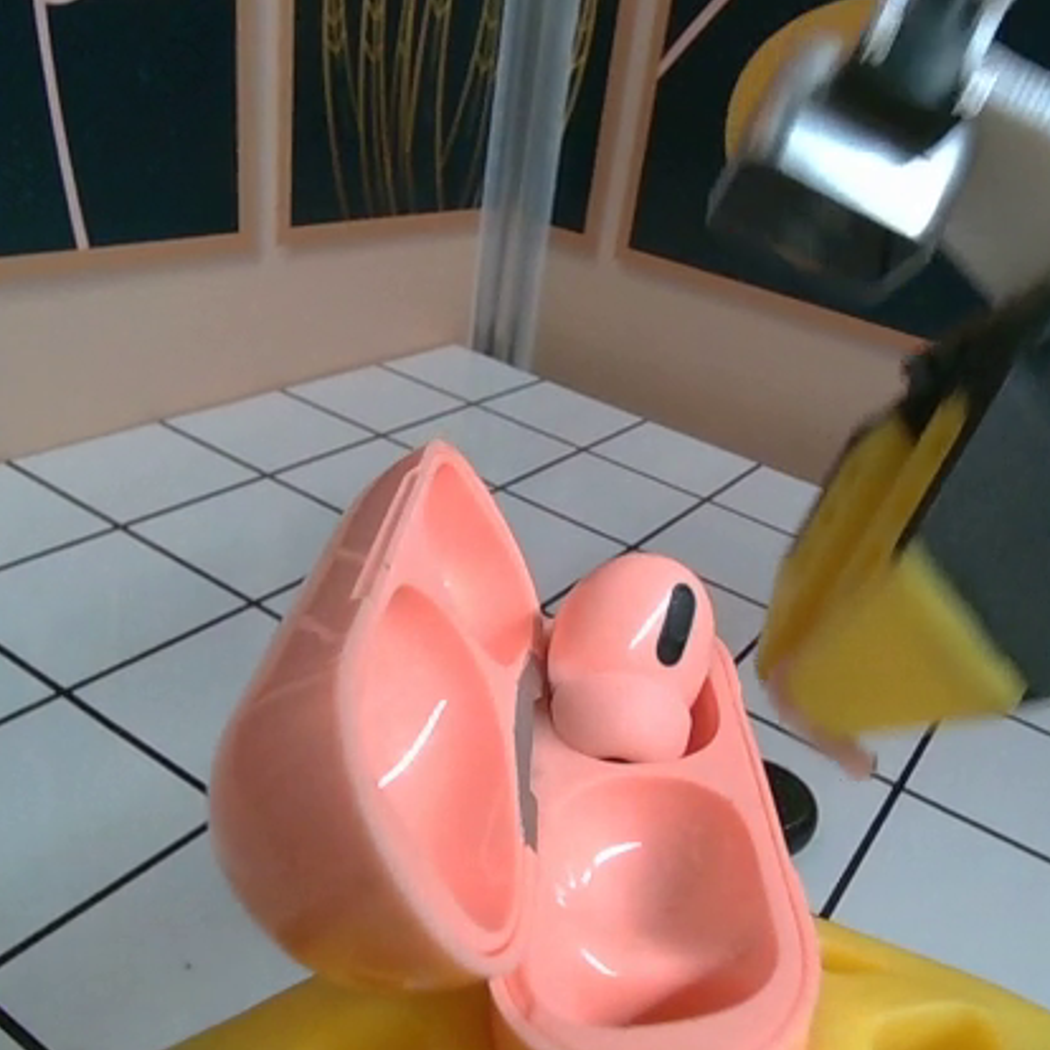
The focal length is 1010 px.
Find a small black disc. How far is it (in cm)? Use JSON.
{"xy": [797, 807], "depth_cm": 40.2}
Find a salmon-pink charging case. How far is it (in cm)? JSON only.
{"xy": [642, 932], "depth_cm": 7.1}
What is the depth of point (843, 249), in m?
0.195
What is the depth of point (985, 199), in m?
0.190
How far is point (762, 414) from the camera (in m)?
0.806
